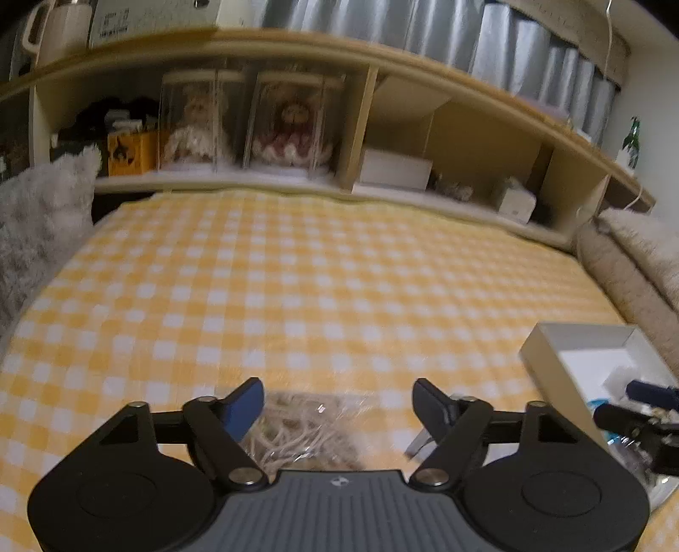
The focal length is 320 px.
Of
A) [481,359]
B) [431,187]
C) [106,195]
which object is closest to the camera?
[481,359]

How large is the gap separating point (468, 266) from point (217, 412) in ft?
1.544

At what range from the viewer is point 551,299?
0.471 meters

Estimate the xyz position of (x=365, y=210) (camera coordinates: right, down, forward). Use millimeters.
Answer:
(47, -178, 545)

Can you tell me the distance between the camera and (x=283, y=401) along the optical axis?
0.206 m

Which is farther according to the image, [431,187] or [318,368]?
[431,187]

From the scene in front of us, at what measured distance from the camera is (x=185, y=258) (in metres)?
0.341

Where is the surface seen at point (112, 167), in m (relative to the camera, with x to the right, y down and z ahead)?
(-0.471, -0.296, 0.484)

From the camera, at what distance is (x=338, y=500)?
0.054 meters

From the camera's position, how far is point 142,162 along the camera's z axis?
0.499 meters

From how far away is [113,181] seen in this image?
476mm

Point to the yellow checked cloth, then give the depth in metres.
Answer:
(297,289), 0.346 metres

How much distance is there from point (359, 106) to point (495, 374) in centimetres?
46.7

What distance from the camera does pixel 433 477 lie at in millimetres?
60

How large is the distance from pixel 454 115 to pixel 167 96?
0.690 metres

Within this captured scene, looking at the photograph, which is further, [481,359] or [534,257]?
[534,257]

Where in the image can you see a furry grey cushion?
[38,229]

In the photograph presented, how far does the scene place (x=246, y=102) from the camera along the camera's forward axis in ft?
1.702

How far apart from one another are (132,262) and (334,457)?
0.309 metres
